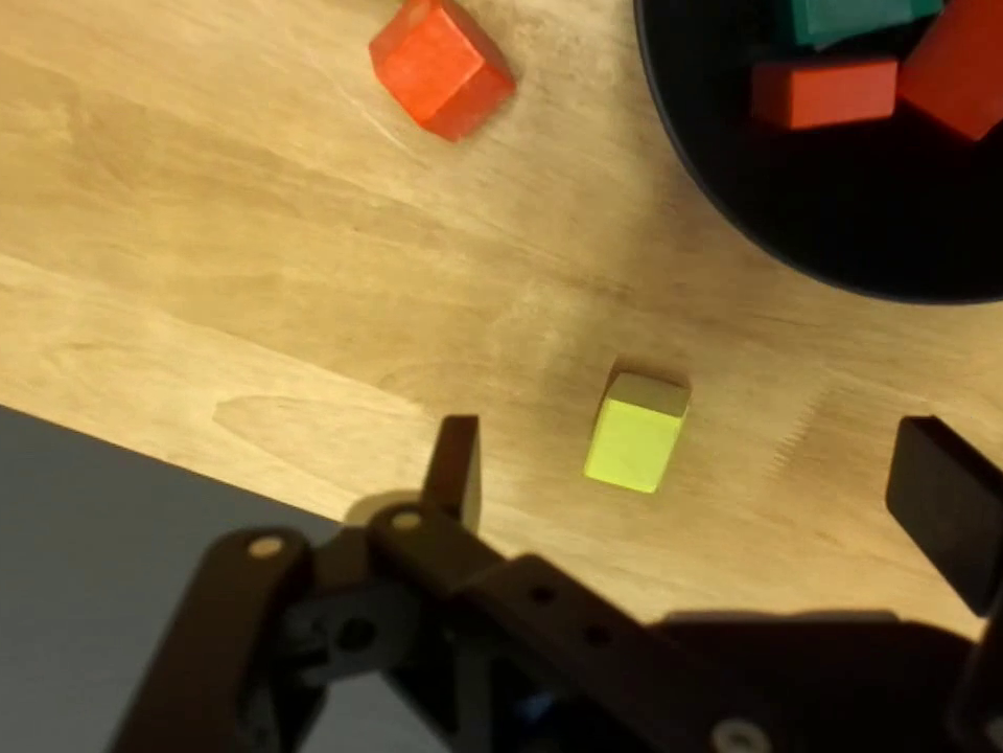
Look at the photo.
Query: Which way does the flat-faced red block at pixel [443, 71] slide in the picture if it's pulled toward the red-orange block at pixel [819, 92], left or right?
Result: Right
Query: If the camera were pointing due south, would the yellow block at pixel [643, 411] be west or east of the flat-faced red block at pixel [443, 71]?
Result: West
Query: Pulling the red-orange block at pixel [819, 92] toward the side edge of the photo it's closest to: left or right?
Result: Right
